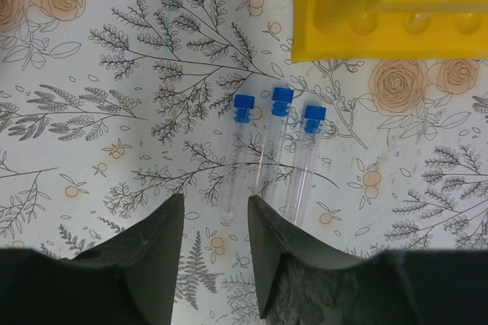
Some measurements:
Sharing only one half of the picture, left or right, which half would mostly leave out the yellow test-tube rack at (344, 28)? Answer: Left
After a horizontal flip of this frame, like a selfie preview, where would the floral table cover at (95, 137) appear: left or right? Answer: Right
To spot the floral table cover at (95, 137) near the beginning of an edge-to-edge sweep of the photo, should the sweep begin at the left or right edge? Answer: Left
